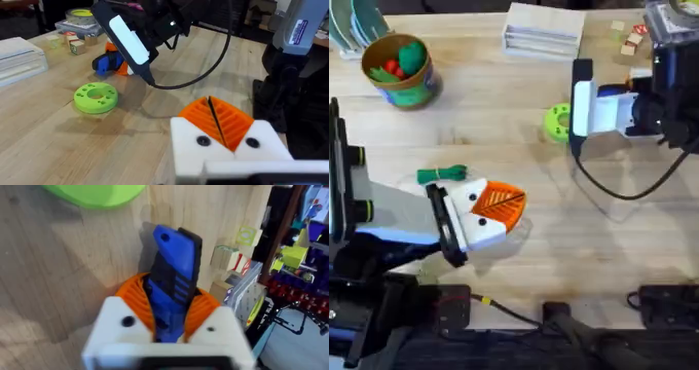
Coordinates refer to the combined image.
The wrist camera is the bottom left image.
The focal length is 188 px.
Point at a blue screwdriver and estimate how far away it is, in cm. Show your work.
Location: (172, 282)
Endpoints: (146, 281), (195, 289)
Apparent size = √((195 - 146)² + (289 - 281)²) = 50 px
Physical size ≈ 4.7 cm
Depth = focal length · physical size / apparent size = 188 · 4.7 / 50 = 17.7 cm
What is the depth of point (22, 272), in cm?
11.4
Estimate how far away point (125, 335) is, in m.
0.120
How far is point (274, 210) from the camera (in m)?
1.153
